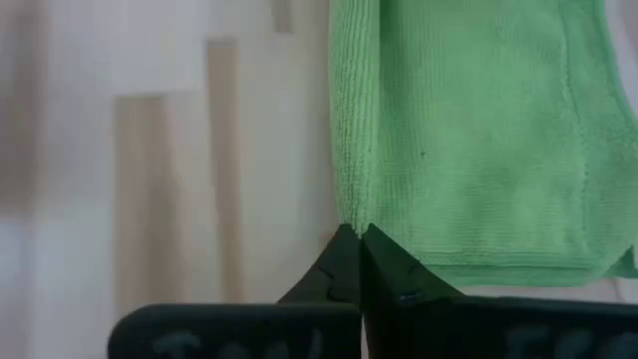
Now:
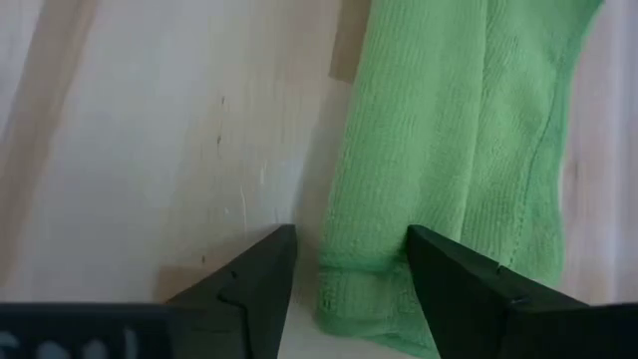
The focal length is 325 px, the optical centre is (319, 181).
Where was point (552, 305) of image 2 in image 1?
on the gripper
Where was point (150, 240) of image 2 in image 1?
[328, 210]
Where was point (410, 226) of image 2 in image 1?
on the gripper
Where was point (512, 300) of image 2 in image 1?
on the gripper
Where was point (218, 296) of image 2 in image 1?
on the gripper
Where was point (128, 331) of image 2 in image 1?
on the gripper
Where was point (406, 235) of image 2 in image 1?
on the gripper
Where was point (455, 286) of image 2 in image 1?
on the gripper
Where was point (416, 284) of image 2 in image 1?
on the gripper
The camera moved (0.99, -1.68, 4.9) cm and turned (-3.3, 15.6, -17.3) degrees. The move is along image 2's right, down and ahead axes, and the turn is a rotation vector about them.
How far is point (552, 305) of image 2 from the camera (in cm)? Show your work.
Same point in image 1: it moves with the camera, so can't triangulate
Depth by eye ≈ 5.6 cm
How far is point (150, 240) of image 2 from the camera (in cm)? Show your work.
Same point in image 1: (328, 210)
Lens distortion: small
With the camera's turn undone = (328, 210) rotated by (3.3, -15.6, 17.3) degrees = (233, 180)
Parallax in x = 233 - 150 = 83 px
Pixels from centre = 233 - 319 = -86 px
Depth = (focal length · move right - pixels from centre · move ahead) / parallax = (325 · 0.99 - (-86) · 4.9) / 83 = (321.75 - (-421.4)) / 83 = 743.15 / 83 = 9.0 cm
